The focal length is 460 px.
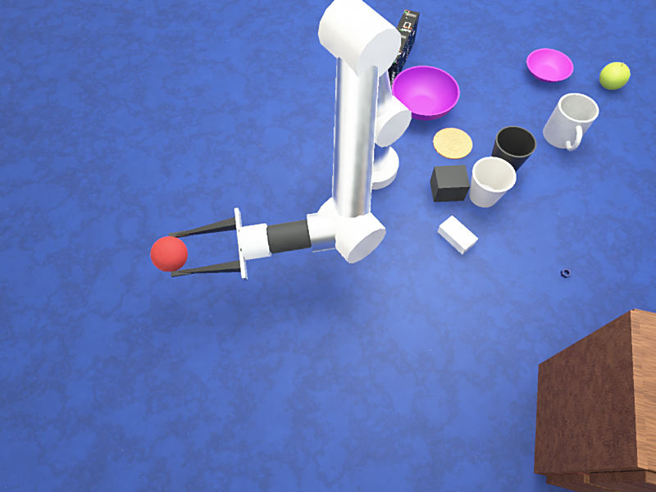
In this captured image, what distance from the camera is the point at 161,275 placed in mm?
922

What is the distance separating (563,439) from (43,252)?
99.9cm

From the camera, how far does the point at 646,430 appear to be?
0.511m

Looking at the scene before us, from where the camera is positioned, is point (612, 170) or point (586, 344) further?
point (612, 170)

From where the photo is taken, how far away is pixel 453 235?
92.7 centimetres

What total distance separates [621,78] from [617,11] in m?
0.319

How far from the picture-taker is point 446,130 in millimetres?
1077

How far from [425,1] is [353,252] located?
90.4cm

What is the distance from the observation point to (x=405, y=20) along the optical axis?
1.127 metres

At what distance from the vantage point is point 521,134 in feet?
3.195

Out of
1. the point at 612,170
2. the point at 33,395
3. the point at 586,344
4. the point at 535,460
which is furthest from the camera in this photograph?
the point at 612,170

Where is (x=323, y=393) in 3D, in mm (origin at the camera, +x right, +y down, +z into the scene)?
(-8, 258, 814)

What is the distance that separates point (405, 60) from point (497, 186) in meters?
0.425

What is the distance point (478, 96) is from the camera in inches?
44.49

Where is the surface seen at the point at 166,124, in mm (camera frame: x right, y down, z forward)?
(-383, -289, 1101)

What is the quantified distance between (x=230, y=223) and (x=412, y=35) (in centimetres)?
70.4

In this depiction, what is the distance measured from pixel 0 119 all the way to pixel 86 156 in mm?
261

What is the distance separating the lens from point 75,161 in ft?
3.456

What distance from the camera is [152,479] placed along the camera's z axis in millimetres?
755

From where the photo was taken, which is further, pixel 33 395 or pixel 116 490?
pixel 33 395

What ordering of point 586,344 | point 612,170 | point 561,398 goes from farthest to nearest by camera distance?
point 612,170
point 561,398
point 586,344

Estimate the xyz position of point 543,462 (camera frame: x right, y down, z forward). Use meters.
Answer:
(0.337, 0.339, 0.725)
